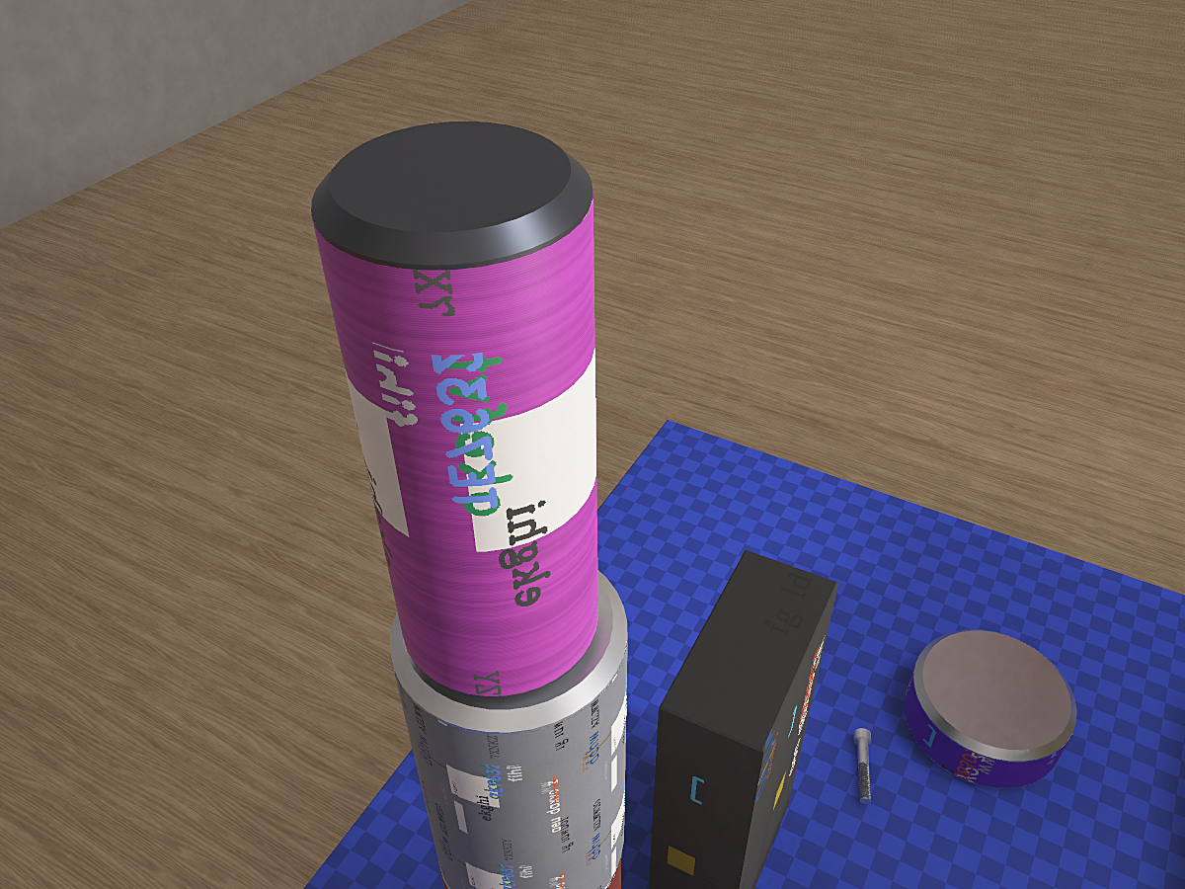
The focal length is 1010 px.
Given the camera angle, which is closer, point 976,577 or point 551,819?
point 551,819

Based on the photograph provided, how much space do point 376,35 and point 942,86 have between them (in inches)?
76.53

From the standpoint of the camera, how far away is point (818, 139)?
2.99m

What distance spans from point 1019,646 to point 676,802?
263 millimetres

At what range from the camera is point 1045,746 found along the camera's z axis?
523 mm

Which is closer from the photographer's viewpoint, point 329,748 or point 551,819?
point 551,819

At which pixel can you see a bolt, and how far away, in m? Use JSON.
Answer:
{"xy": [863, 764], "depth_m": 0.547}

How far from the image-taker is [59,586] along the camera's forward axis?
5.660 ft

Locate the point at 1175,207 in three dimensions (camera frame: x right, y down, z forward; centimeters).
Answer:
(153.3, -62.2, 266.2)

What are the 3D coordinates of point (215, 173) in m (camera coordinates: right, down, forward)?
(-1.071, -0.770, 2.877)

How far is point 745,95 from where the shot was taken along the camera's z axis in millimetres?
3245

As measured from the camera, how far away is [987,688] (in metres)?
0.55

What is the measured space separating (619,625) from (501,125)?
0.14 meters

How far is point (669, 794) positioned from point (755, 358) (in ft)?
6.03

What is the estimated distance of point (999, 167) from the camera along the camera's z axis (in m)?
2.85

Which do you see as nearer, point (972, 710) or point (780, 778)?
point (780, 778)

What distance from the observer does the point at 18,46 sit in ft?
8.30

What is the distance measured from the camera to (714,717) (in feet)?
1.22
